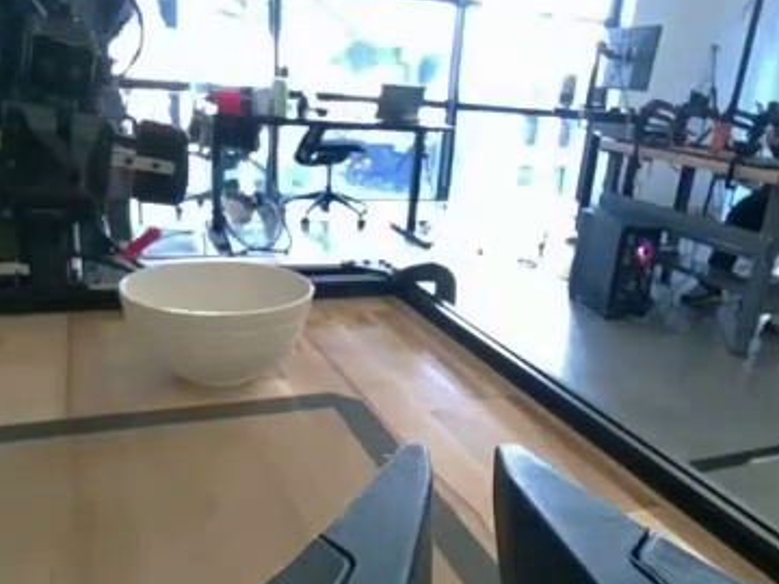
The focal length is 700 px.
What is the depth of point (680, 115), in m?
3.601
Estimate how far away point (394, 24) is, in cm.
433.6
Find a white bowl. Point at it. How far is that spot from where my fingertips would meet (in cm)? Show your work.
Where the fingertips would meet: at (477, 480), depth ~ 10.9 cm
White bowl: at (232, 332), depth ~ 51.6 cm
Ahead = object depth - fingertip depth = 51.6 - 10.9 = 40.7 cm
Right of the fingertips ~ -14.0 cm
Down from the fingertips ~ -3.9 cm
Distance = sqrt(ahead**2 + right**2 + down**2) = sqrt(40.7**2 + (-14.0)**2 + (-3.9)**2) = 43.2 cm
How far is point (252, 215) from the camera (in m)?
3.860
